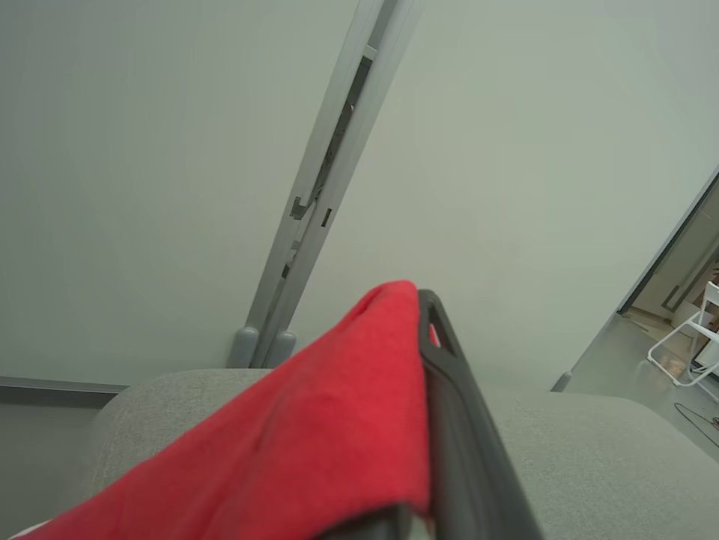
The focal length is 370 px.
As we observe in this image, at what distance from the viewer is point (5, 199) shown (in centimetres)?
51.5

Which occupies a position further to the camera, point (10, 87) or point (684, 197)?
point (684, 197)

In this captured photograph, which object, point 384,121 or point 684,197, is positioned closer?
point 384,121

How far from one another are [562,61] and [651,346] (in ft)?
11.06

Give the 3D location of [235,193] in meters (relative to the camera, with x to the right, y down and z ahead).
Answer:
(-0.193, -0.121, 0.598)

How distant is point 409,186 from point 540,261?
1.383ft

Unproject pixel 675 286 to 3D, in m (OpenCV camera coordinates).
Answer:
(3.371, 0.183, 3.513)

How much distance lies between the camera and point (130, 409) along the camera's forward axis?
0.36m

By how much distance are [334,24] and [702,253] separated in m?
4.54

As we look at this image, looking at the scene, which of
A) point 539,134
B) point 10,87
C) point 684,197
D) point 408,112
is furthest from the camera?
point 684,197

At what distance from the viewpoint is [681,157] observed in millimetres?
831

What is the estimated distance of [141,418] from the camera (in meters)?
0.35

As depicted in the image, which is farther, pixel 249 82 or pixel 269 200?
pixel 269 200

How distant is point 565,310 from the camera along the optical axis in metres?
0.98

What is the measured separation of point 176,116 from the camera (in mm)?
526

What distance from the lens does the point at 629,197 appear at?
0.85m

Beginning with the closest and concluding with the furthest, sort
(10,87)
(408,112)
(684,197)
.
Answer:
(10,87) < (408,112) < (684,197)

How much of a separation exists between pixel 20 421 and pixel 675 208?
4.989 feet

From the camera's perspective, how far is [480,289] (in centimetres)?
84.8

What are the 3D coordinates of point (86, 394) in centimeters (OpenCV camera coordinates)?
(-50.0, 22.9, 71.3)

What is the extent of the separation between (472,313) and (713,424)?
7.898 feet

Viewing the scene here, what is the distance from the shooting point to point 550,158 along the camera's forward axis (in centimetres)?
72.6

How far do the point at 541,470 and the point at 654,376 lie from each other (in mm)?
2754
